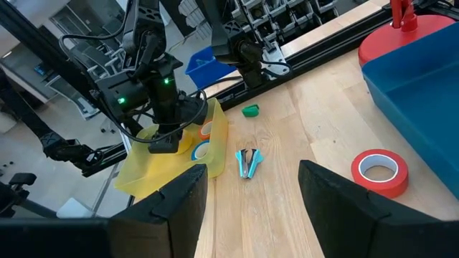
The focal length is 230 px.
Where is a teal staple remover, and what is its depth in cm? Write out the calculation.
Location: (249, 157)
Edges: (239, 165), (262, 160)
Size in pixels = √((262 - 239)² + (165 - 160)²) = 24 px
Real size ≈ 4.3 cm
Distance from the camera = focal length × real size / size in pixels = 230 × 4.3 / 24 = 41.2 cm
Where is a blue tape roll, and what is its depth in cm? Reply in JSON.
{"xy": [199, 146], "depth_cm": 50.8}
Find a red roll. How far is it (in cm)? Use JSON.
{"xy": [391, 187], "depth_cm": 26.8}
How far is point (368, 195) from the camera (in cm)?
7.0
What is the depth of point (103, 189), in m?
2.363
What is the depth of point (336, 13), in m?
2.093
